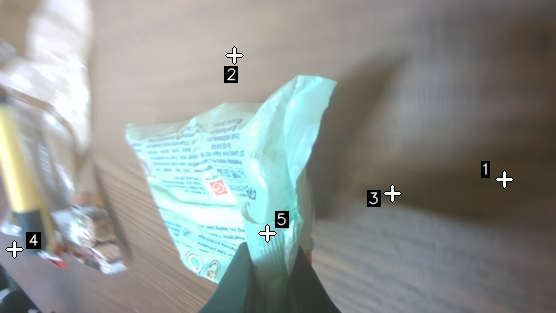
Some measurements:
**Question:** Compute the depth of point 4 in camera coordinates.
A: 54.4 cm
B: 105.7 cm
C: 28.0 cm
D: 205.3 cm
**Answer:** A

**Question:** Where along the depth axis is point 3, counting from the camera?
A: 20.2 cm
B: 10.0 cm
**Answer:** B

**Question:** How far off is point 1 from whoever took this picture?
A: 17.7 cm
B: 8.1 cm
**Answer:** B

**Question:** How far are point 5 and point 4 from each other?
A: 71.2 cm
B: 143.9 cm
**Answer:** A

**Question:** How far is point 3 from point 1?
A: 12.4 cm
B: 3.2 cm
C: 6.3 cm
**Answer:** B

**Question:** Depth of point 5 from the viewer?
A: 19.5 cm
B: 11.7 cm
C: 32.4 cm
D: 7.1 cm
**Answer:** D

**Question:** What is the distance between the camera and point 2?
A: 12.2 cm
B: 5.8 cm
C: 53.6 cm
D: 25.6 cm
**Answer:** A

